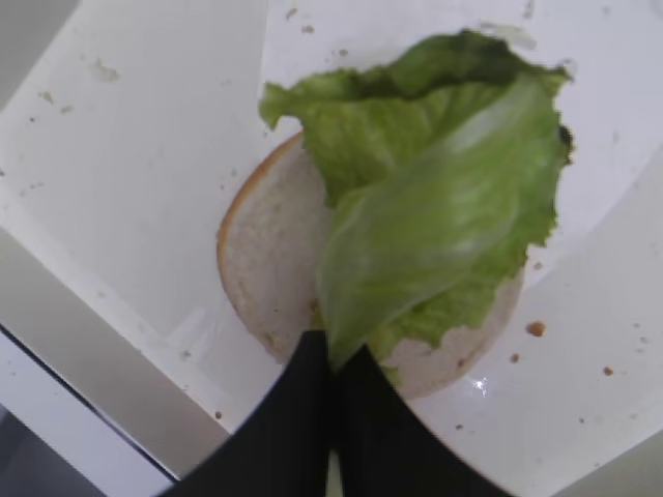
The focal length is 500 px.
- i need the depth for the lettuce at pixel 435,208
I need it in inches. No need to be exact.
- 4 in
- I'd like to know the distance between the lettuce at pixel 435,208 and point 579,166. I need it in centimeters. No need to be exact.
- 8 cm
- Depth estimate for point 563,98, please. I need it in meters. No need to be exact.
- 0.15 m
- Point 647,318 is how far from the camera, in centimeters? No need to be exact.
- 16 cm
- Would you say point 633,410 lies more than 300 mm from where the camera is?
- no
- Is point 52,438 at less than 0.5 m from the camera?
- yes
